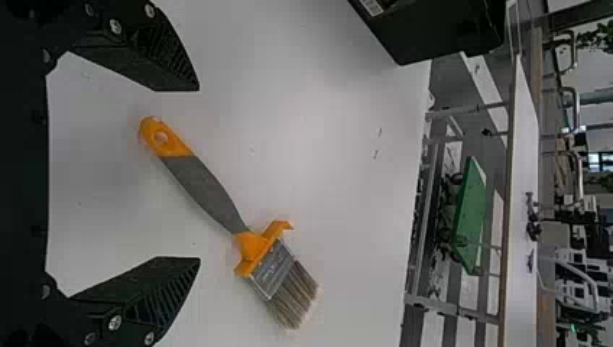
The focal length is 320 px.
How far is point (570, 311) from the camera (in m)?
7.29
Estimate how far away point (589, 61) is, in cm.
733.0
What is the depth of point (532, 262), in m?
1.36
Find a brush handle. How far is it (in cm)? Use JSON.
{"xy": [201, 184], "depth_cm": 23.8}
